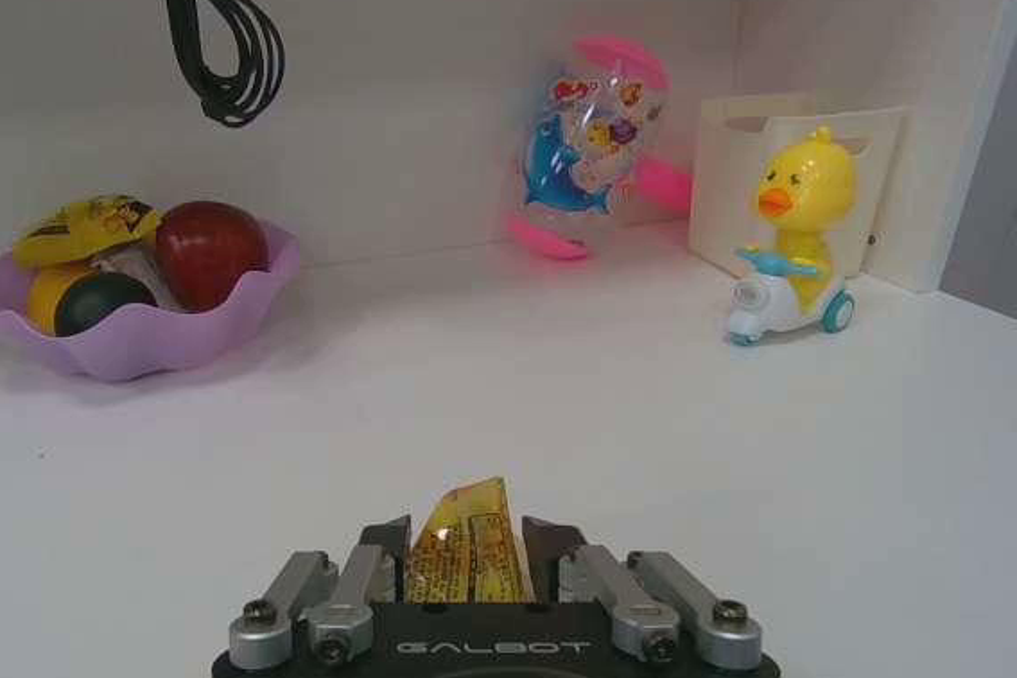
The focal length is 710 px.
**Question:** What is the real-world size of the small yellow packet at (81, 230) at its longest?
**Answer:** Roughly 8.8 cm.

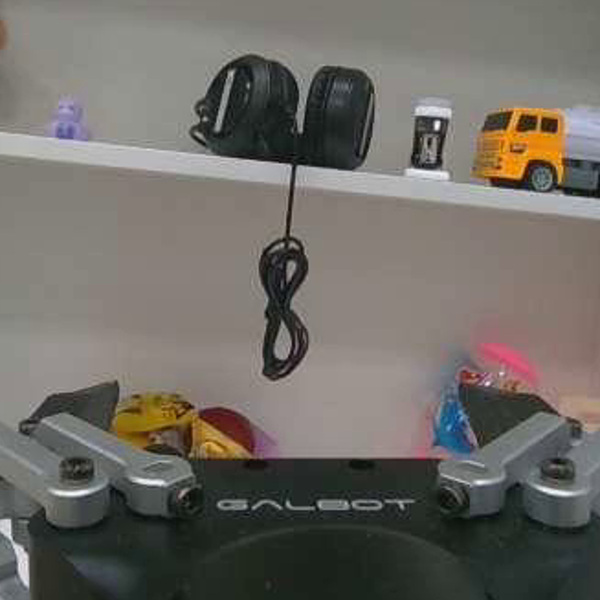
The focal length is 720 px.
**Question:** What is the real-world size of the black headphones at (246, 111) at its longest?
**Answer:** Roughly 16.4 cm.

